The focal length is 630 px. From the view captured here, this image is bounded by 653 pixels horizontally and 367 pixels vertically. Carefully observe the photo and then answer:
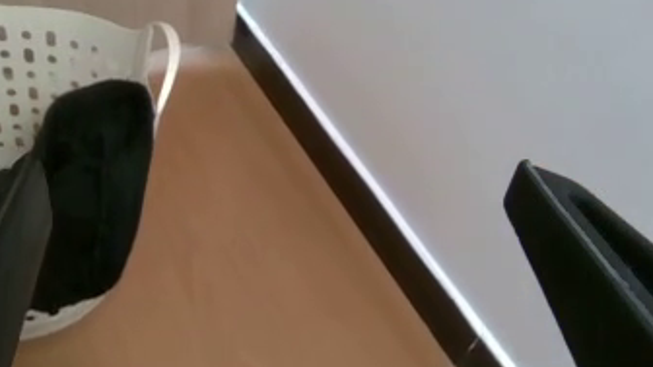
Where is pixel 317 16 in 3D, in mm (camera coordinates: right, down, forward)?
(-17, -278, 1081)

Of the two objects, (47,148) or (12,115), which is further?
(12,115)

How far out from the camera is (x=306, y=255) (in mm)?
1048

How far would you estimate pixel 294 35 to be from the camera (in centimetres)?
115.8

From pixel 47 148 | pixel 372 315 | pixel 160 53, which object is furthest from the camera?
pixel 372 315

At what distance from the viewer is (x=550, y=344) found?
81.1cm

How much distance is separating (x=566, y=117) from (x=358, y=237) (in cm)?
46.0

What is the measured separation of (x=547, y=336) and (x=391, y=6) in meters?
0.485

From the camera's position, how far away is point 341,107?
108.5 centimetres

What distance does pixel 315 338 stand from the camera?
3.106 feet

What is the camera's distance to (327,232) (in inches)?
43.01

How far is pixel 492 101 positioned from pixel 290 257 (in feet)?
1.348

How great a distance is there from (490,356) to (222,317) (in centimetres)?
38.3

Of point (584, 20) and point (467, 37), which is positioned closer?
point (584, 20)

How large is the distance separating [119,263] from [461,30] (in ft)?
1.652

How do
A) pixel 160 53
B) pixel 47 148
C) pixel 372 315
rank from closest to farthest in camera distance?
pixel 47 148
pixel 160 53
pixel 372 315

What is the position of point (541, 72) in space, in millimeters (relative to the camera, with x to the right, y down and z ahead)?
(232, -120, 737)

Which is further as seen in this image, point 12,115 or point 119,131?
point 12,115

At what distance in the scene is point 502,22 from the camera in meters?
0.766

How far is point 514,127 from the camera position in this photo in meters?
0.786

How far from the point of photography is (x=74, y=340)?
848 millimetres

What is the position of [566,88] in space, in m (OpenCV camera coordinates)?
(0.250, -0.099, 0.713)

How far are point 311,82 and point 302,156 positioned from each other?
0.144 m
